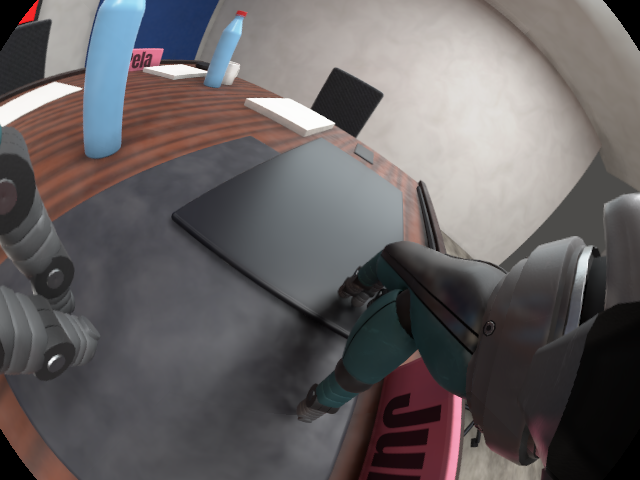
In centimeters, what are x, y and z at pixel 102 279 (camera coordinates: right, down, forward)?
(-17.3, 3.1, 11.6)

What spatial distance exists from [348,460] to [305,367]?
100 millimetres

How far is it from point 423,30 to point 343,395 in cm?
332.2

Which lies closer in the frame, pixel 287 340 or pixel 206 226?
pixel 287 340

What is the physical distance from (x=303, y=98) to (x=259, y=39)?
1251 mm

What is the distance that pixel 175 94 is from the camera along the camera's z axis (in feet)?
1.401

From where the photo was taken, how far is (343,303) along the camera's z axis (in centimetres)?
21.5

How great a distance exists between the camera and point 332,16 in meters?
1.868

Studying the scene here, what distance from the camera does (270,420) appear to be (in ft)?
0.391

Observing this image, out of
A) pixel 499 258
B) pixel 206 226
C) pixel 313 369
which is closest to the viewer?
pixel 313 369

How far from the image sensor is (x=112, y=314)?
10.7 cm

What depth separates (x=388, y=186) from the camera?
1.765 feet

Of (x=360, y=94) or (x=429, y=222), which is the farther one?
(x=360, y=94)

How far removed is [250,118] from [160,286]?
0.505 m

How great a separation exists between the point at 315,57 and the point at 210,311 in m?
3.264

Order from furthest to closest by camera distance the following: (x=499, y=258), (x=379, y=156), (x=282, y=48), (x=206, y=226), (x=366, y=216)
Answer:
(x=499, y=258), (x=282, y=48), (x=379, y=156), (x=366, y=216), (x=206, y=226)

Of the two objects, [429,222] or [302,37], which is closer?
[429,222]

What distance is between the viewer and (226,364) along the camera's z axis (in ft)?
0.441

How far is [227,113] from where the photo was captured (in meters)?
0.465

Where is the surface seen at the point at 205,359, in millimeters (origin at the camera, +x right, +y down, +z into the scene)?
(-81, 85, 129)

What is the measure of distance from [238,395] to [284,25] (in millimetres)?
3688

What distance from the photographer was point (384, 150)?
8.977ft

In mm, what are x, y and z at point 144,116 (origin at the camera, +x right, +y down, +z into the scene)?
(-352, -247, 302)
